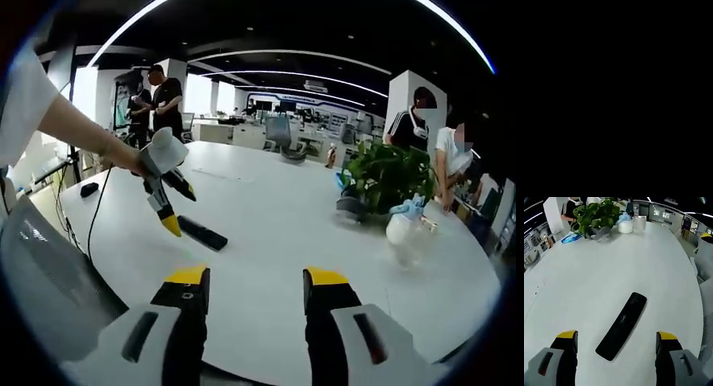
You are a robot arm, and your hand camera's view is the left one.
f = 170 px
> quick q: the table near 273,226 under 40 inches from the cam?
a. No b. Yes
b
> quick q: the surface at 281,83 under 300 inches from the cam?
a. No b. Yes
b
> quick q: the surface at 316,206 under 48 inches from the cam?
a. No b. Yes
b
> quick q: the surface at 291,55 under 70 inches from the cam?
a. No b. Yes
a
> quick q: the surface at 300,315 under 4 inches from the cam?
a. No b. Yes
a
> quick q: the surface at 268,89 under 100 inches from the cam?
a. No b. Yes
a
